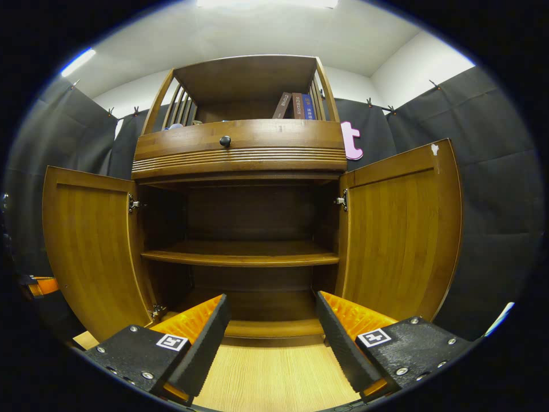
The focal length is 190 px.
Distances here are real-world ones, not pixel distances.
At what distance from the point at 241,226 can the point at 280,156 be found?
50.5cm

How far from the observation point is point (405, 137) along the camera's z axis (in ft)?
3.259

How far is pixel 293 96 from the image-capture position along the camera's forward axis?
67.0 centimetres

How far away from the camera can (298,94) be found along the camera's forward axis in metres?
0.674

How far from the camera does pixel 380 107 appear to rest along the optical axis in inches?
44.10

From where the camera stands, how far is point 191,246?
0.612 metres

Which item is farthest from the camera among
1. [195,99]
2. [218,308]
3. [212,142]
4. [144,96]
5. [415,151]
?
[144,96]

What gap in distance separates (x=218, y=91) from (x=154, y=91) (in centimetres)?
95.8

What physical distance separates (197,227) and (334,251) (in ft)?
2.088

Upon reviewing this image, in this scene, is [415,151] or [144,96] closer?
[415,151]

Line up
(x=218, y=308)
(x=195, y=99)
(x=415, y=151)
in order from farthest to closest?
(x=195, y=99)
(x=415, y=151)
(x=218, y=308)

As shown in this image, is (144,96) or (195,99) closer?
(195,99)

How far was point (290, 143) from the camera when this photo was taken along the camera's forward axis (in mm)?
428

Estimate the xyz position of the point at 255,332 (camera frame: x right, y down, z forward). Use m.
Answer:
(-0.060, 0.484, 0.482)

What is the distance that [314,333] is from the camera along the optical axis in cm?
47.1

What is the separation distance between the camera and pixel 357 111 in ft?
3.619

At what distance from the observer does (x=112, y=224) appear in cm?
32.8

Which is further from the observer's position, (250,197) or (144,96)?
(144,96)

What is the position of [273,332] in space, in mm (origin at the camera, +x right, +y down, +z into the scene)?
(-1, 484, 485)

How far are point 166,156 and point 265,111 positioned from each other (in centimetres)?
66.7

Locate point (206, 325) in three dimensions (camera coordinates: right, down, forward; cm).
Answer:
(-4.3, 8.6, 8.7)

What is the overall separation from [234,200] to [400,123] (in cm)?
136.3

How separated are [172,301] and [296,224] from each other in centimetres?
68.1
